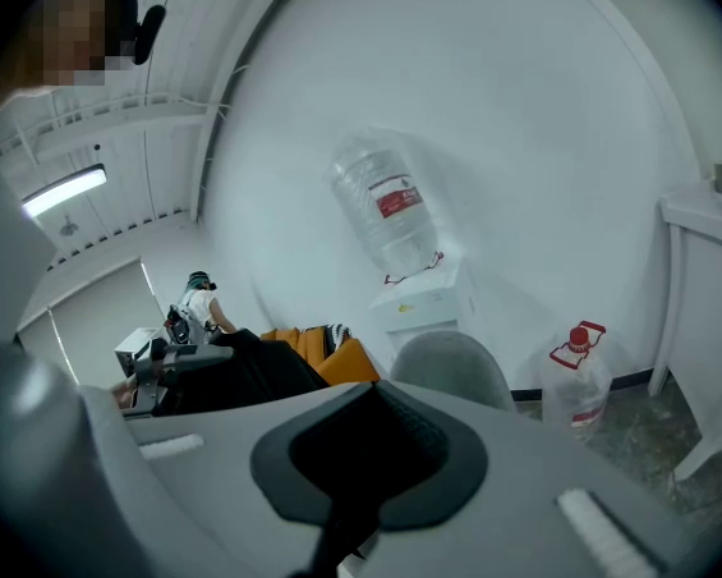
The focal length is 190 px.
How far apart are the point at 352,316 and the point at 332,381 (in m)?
0.43

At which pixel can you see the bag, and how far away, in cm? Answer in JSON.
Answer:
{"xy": [244, 367], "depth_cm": 27.4}

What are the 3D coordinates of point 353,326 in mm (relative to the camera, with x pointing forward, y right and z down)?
(1325, -55, 261)

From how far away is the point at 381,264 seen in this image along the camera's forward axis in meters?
0.67

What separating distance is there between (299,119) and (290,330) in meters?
1.60

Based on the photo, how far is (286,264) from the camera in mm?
1501

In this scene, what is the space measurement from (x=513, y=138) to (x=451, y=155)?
8.79 inches

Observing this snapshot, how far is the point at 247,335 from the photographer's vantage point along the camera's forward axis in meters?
0.30

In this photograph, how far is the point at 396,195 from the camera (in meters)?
0.54

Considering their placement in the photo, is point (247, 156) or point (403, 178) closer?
point (403, 178)

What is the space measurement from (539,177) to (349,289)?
1066 mm

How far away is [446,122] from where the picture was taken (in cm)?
52.6

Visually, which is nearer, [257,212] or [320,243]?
[320,243]

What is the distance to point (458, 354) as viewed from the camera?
37.8 cm

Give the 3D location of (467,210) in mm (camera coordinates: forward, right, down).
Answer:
(628, 391, -295)

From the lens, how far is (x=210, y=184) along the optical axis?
1.97 m

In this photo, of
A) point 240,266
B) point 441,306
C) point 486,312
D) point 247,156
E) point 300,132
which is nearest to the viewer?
point 441,306

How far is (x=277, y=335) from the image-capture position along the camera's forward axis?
1959mm
